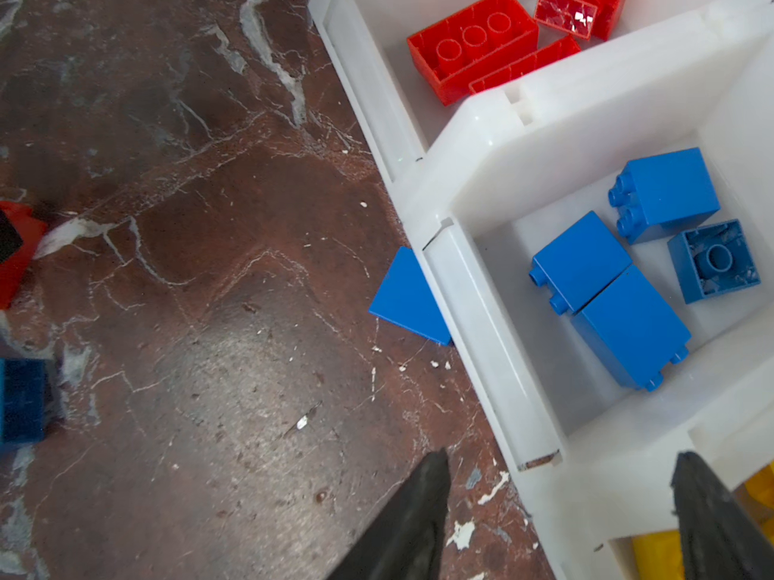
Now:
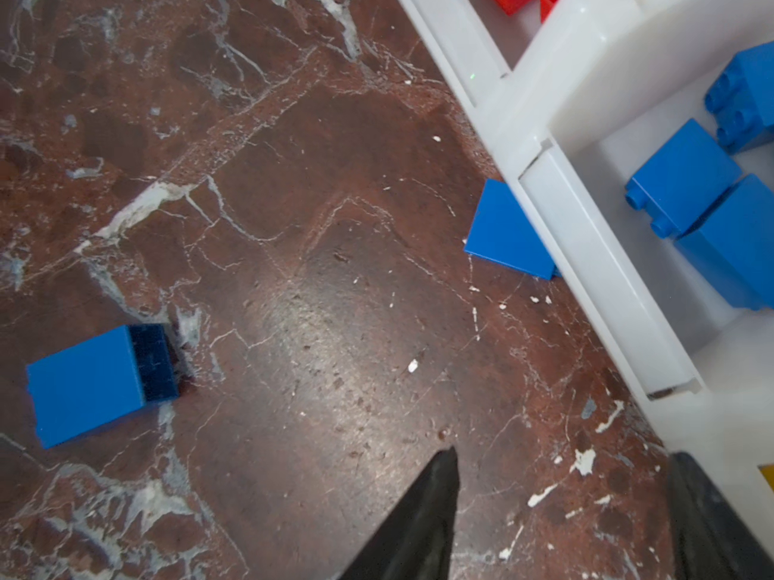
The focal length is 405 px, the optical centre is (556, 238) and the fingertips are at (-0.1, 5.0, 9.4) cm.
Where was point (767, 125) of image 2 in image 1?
[651, 224]
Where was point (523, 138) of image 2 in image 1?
[427, 215]
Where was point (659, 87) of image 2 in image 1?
[570, 180]
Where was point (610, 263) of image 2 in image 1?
[493, 336]
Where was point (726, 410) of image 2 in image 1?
[585, 482]
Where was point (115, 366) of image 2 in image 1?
out of view
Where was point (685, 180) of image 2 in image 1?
[579, 265]
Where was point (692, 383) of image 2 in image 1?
[555, 455]
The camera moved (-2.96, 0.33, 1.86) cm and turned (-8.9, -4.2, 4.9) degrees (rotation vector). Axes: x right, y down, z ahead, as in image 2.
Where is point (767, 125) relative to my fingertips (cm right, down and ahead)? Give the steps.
In image 1: (651, 224)
Lens distortion: small
Without the rotation = (651, 224) rotated by (8.9, 4.2, -4.9) degrees = (681, 149)
Disparity in x = 681 - 767 = -86 px
Pixels from centre = 681 - 556 = 125 px
Depth = (focal length * move right - pixels from centre * move ahead) / disparity = (405 * (-2.96) - 125 * 1.86) / (-86) = (-1198.8 - 232.5) / (-86) = -1431.3 / (-86) = 16.6 cm
Right of the camera: about 8.7 cm
Down from the camera: about -4.4 cm
From the fingertips = (right, down, depth) - fingertips = (8.7, -4.4, 16.6) - (-0.1, 5.0, 9.4) = (8.8, -9.4, 7.2) cm
Between the fingers? no
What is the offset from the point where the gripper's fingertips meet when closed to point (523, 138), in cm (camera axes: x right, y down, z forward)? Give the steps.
In image 1: (427, 215)
Lens distortion: small
Without the rotation = (427, 215) rotated by (8.9, 4.2, -4.9) degrees = (453, 162)
Disparity in x = 453 - 523 = -70 px
Pixels from centre = 453 - 556 = -103 px
Depth = (focal length * move right - pixels from centre * move ahead) / disparity = (405 * (-2.96) - (-103) * 1.86) / (-70) = (-1198.8 - (-191.58)) / (-70) = -1007.22 / (-70) = 14.4 cm
Right of the camera: about -1.2 cm
Down from the camera: about -3.4 cm
From the fingertips = (right, down, depth) - fingertips = (-1.2, -3.4, 14.4) - (-0.1, 5.0, 9.4) = (-1.1, -8.4, 5.0) cm
Between the fingers? no
